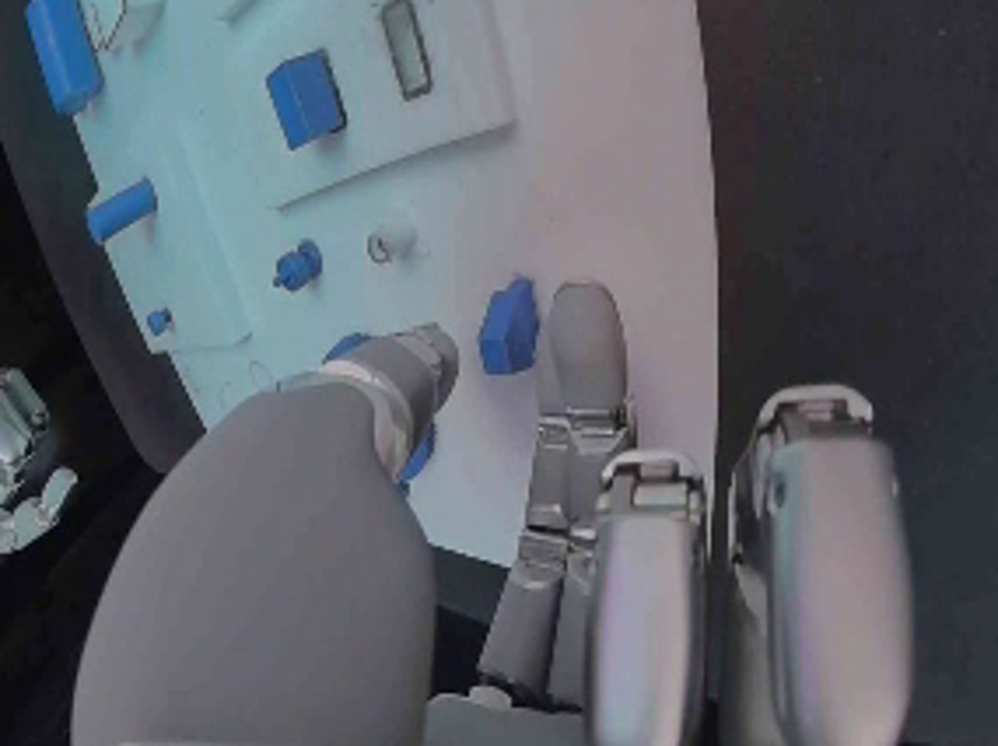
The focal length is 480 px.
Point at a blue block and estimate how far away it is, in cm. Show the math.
Pixel: (306, 92)
Endpoints: (294, 61), (319, 138)
Apparent size = √((319 − 294)² + (138 − 61)²) = 81 px
Real size ≈ 2.2 cm
Distance from the camera = focal length × real size ÷ apparent size = 480 × 2.2 ÷ 81 = 13.0 cm
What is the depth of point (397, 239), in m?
0.157
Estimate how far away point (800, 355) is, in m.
0.118
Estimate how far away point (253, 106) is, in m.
0.163
